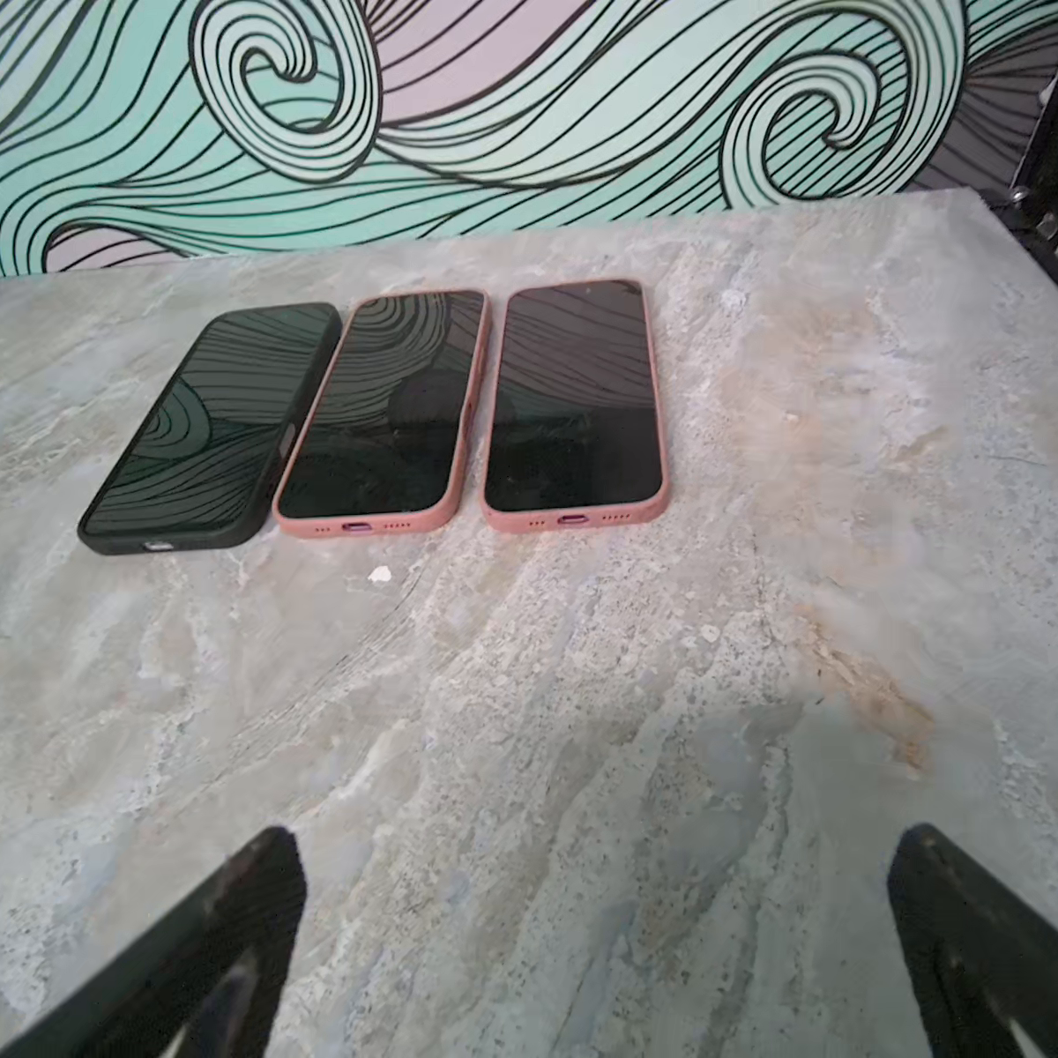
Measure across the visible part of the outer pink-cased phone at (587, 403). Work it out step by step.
Real span ≈ 7.1 cm
Opposite edges: (495, 412), (658, 397)
Span in pixels = √((658 − 495)² + (412 − 397)²) = 164 px
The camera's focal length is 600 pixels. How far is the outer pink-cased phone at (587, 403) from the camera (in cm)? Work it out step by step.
Distance from the camera = focal length × real span ÷ span in pixels = 600 × 7.1 ÷ 164 = 26.0 cm
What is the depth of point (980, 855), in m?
0.152
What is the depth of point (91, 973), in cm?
15.3
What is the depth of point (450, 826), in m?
0.167
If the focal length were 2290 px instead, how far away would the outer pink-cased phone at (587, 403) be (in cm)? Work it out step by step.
Distance from the camera = focal length × real span ÷ span in pixels = 2290 × 7.1 ÷ 164 = 99.1 cm
